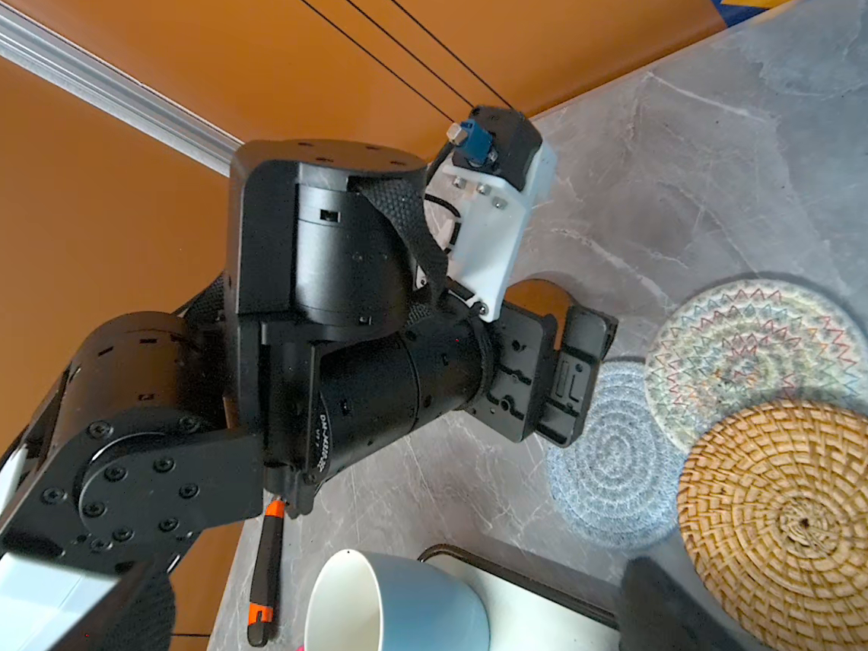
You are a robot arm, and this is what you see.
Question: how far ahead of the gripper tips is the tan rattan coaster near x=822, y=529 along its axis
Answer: The remaining forward travel before the fingers are even with the tan rattan coaster near x=822, y=529 is 0.098 metres.

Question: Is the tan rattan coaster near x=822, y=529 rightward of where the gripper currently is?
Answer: yes

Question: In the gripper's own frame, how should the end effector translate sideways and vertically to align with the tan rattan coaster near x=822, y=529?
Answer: The sideways and vertical offset from the gripper's axis to the tan rattan coaster near x=822, y=529 is 0.193 metres right and 0.107 metres down.

